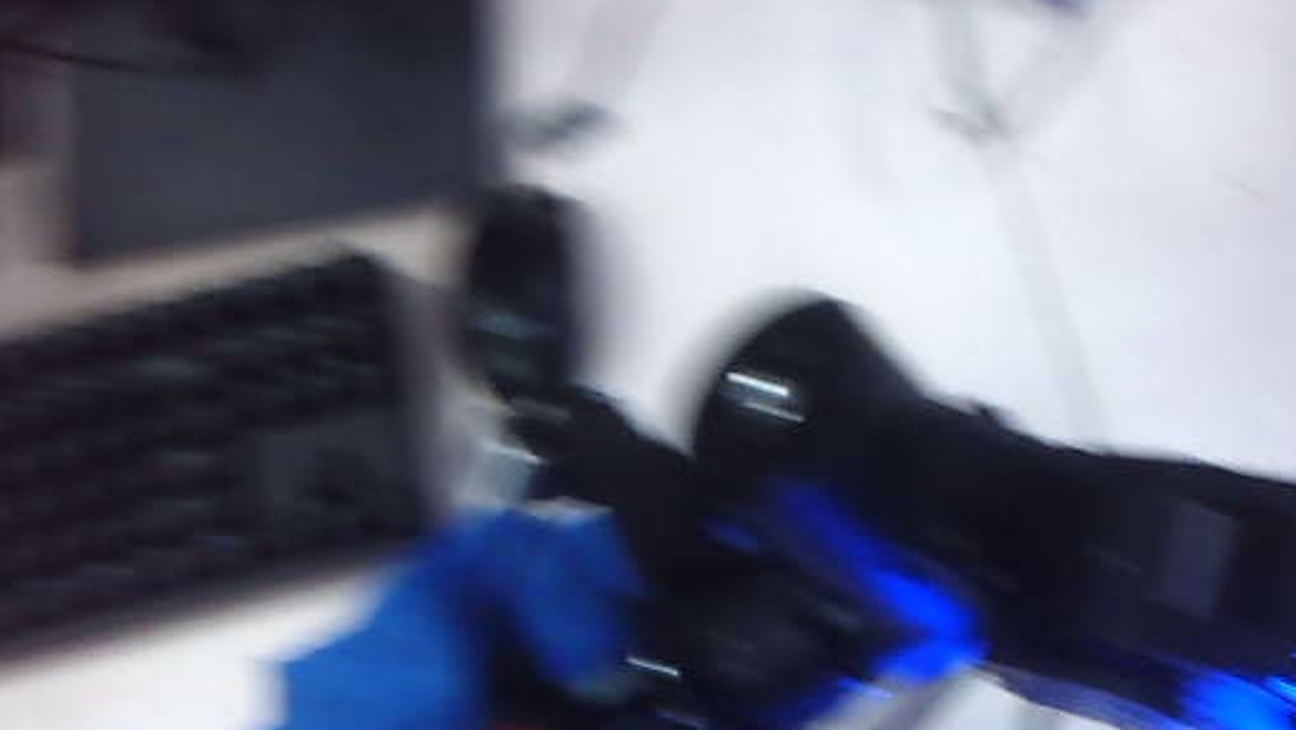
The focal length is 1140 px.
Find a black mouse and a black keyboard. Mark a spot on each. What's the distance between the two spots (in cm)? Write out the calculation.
Black mouse: at (527, 273), depth ≈ 49.3 cm
Black keyboard: at (154, 449), depth ≈ 47.3 cm
Difference across the image ≈ 16.6 cm
Depth difference = 49.3 − 47.3 = 2.0 cm
Total distance = √(difference across the image² + depth difference²) = √(16.6² + 2.0²) = 16.7 cm
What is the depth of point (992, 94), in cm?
54.2
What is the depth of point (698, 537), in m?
0.347
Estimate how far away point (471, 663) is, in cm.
43.4
